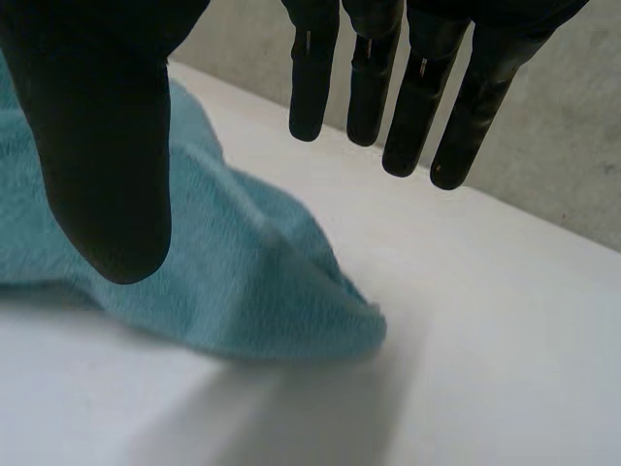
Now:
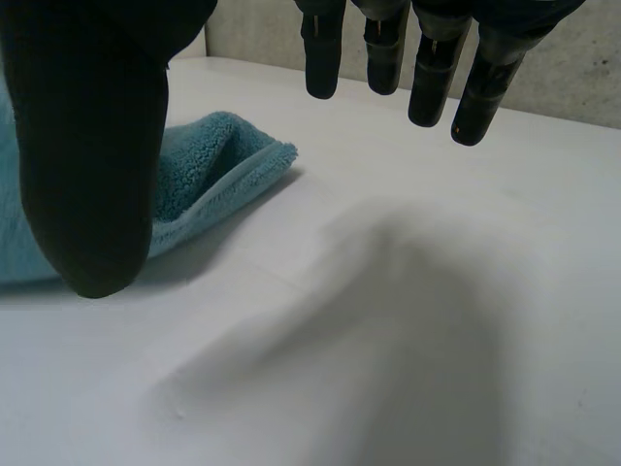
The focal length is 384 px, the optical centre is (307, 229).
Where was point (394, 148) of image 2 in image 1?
[296, 181]
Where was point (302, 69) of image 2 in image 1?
[228, 82]
